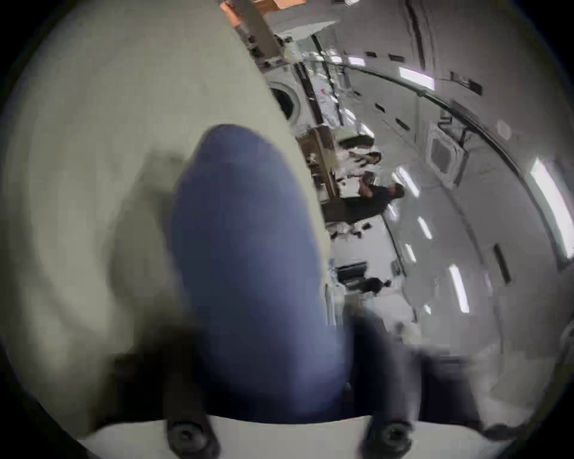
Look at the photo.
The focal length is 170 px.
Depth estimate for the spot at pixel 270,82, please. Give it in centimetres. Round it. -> 93
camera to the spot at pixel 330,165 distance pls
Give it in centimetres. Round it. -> 187
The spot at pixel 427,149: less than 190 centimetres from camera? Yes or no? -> No
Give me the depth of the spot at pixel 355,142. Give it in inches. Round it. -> 77
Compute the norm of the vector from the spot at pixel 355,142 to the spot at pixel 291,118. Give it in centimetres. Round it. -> 118
